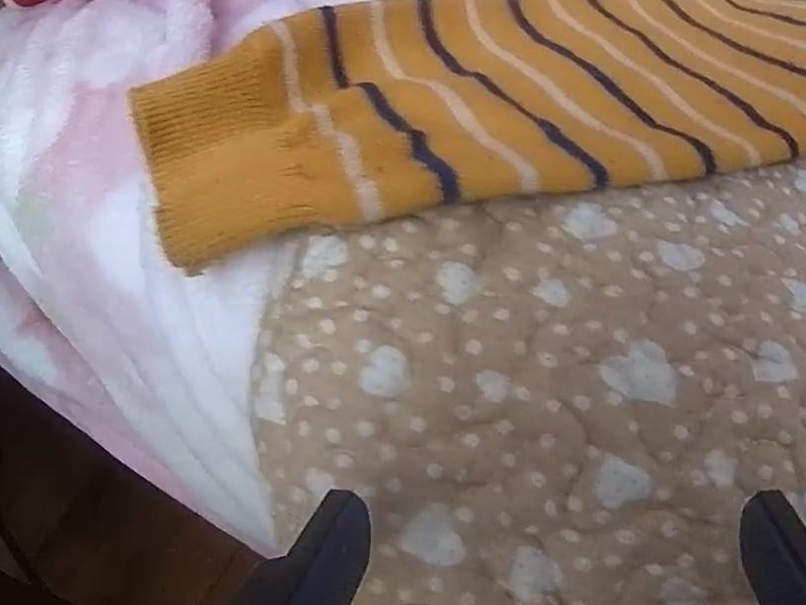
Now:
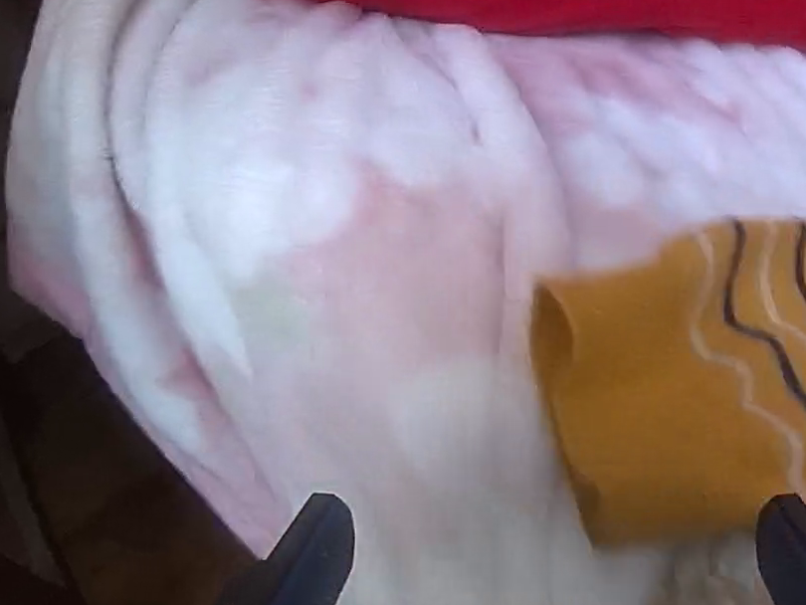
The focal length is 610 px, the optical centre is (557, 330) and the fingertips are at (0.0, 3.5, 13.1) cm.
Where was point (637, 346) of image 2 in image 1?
[210, 122]
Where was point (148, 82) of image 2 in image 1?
out of view
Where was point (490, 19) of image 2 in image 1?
out of view
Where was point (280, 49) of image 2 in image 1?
[32, 37]
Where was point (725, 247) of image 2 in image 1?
[311, 27]
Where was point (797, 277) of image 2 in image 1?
[429, 39]
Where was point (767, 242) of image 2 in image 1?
[374, 16]
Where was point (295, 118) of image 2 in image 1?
[39, 78]
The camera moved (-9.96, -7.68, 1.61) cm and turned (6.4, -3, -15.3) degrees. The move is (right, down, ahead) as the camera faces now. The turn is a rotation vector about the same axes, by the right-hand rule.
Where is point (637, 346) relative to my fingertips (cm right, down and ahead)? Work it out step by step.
In image 1: (210, 122)
Lens distortion: too large to triangulate
Depth by eye ≈ 15.5 cm
Right of the camera = (x − centre x) × depth ÷ focal length = (637 − 557) × 15.5 ÷ 610 = 2.0 cm
Down from the camera = (y − centre y) × depth ÷ focal length = (346 − 330) × 15.5 ÷ 610 = 0.4 cm
From the fingertips = (right, down, depth) − fingertips = (2.0, 0.4, 15.5) − (0.0, 3.5, 13.1) = (2.0, -3.1, 2.4) cm
Between the fingers? no
